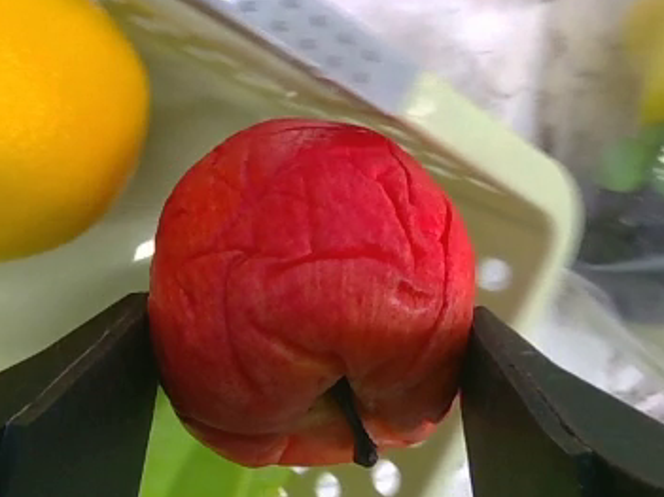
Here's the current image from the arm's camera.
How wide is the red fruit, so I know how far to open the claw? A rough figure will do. 2 in
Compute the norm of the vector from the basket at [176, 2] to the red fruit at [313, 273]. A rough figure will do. 2 in
